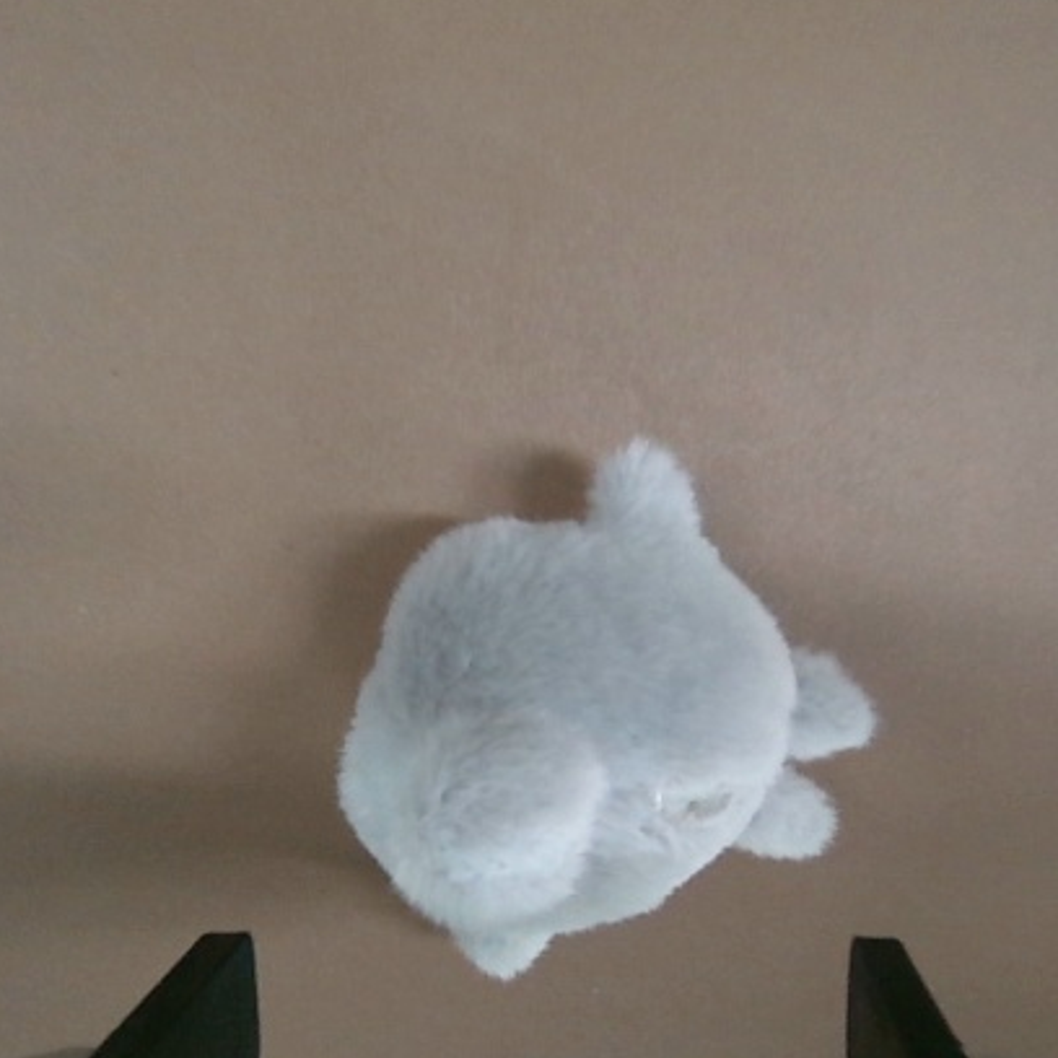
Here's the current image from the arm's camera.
<question>Teleop here, how wide is the plush toy at (x=587, y=714) so I can set the jaws in centimeters?</question>
<answer>approximately 8.9 cm</answer>
